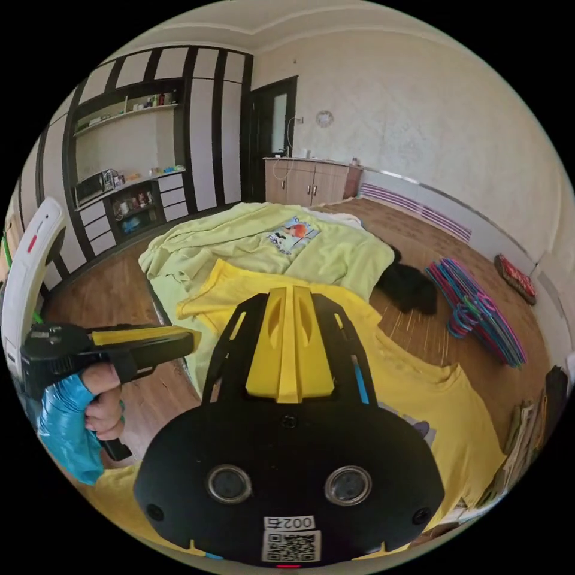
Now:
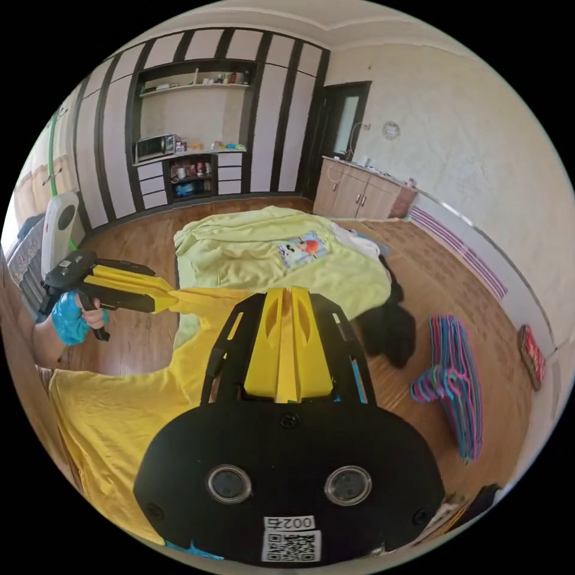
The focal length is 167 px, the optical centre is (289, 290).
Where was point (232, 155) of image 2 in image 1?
[172, 178]
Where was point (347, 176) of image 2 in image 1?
[292, 170]
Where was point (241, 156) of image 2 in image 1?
[181, 176]
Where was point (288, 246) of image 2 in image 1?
[278, 234]
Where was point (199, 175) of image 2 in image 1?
[143, 206]
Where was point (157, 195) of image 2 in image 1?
[105, 237]
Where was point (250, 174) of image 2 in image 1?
[193, 193]
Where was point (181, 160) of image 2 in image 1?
[121, 194]
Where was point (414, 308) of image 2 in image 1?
[411, 262]
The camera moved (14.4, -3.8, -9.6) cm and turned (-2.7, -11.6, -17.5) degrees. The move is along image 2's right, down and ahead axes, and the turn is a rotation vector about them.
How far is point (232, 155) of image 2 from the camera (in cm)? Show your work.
Match in image 1: (172, 178)
Lens distortion: too large to triangulate
Estimated depth ≈ 232.4 cm
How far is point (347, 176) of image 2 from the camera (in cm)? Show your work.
Match in image 1: (292, 170)
Lens distortion: too large to triangulate
Estimated depth ≈ 184.5 cm
